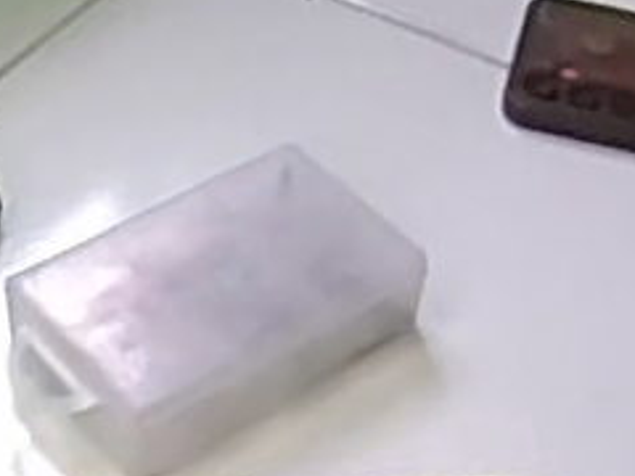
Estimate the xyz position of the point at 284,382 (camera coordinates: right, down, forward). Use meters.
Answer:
(-0.010, 0.044, 0.519)

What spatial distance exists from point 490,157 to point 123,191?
136mm

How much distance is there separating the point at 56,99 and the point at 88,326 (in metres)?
0.153

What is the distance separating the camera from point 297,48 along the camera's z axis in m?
0.669

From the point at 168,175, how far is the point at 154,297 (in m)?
0.106

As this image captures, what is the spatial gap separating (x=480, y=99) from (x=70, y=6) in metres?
0.167

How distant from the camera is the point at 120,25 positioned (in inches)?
26.37

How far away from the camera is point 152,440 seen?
0.494 metres

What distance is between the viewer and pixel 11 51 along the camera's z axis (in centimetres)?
65.0

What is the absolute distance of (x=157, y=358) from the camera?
0.496m

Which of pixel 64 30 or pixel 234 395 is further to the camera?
pixel 64 30

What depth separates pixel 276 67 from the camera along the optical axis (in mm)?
662

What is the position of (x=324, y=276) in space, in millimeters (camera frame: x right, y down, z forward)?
(2, 12, 531)

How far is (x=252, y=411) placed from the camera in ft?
1.687

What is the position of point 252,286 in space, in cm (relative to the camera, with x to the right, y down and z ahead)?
(-2.0, 1.5, 52.2)

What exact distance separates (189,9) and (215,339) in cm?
21.5

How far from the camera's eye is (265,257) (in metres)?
0.534

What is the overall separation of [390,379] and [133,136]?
0.479 feet

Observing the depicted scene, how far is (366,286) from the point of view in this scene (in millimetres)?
535

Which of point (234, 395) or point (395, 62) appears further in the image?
point (395, 62)
